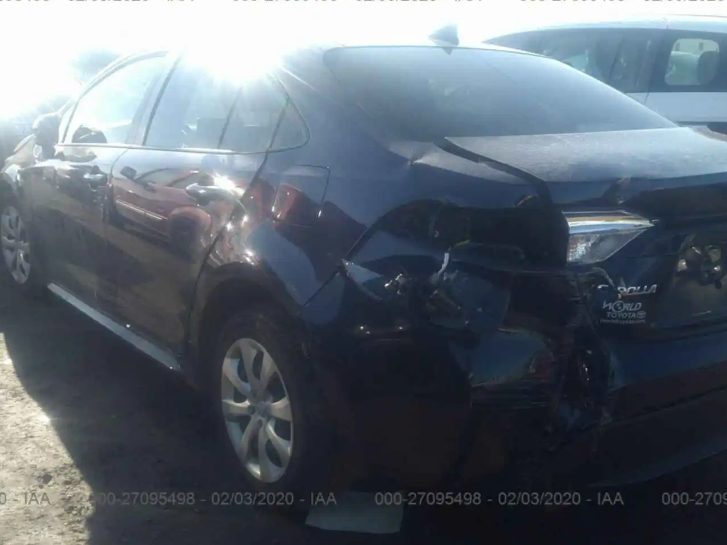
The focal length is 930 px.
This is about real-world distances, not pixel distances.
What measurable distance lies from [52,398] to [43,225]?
1117 mm

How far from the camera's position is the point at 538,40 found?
7155 mm

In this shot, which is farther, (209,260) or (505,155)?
(209,260)

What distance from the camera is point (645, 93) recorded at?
6319 mm

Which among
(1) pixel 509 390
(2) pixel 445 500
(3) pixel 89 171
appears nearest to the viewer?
(1) pixel 509 390

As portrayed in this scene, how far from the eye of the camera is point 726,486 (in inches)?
140

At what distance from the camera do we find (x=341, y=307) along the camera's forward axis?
280 cm

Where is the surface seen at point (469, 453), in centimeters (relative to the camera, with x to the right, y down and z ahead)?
(30, 52, 267)

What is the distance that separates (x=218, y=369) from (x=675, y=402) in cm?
163

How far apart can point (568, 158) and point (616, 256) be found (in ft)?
1.20

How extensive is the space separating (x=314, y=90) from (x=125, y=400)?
1931 mm

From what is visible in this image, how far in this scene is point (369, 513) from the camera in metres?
3.17

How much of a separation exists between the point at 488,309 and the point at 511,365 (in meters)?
0.17

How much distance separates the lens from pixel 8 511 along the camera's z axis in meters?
3.39

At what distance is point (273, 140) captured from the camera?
10.9 ft

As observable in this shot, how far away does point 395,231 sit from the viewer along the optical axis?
273cm

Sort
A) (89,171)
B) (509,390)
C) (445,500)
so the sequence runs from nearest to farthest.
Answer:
1. (509,390)
2. (445,500)
3. (89,171)

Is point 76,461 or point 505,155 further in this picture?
point 76,461

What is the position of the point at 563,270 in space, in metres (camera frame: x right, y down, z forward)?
(0.55, -0.01, 2.58)

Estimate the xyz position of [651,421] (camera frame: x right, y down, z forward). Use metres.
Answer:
(0.85, 0.44, 2.72)

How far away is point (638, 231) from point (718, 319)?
1.58 ft

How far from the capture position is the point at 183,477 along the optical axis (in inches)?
144

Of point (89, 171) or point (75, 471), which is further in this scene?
point (89, 171)
